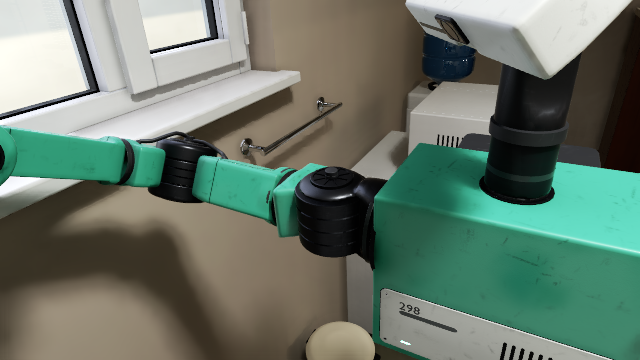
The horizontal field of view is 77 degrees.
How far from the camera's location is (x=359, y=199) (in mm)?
461

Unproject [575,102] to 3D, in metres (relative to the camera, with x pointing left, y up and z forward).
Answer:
(-1.835, 0.557, 2.917)

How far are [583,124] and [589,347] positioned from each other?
10.268ft

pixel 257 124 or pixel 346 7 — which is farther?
pixel 346 7

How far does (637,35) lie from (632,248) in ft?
9.17

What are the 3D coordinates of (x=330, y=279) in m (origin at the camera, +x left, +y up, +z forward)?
(-0.045, -0.424, 1.731)

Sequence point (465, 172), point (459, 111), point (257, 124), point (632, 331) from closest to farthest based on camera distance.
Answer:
point (632, 331), point (465, 172), point (257, 124), point (459, 111)

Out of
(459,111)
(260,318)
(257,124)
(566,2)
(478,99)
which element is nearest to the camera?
(566,2)

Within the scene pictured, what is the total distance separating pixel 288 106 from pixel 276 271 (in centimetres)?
52.8

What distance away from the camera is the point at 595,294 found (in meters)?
0.34

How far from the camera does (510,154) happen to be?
14.56 inches

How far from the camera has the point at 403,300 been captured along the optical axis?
0.45 m

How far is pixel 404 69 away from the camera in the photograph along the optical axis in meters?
2.10

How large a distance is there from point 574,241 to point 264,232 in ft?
3.15

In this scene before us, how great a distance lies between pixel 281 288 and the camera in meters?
1.36

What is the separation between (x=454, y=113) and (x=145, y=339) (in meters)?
1.12

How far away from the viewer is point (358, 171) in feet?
5.34

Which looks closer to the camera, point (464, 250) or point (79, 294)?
point (464, 250)

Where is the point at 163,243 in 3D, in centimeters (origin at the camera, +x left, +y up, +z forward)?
(33.5, -13.6, 87.0)

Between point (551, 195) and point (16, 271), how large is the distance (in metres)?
0.73

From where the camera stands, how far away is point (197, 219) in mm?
948

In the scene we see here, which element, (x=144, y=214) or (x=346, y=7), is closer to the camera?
(x=144, y=214)

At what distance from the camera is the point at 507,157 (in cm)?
37.3
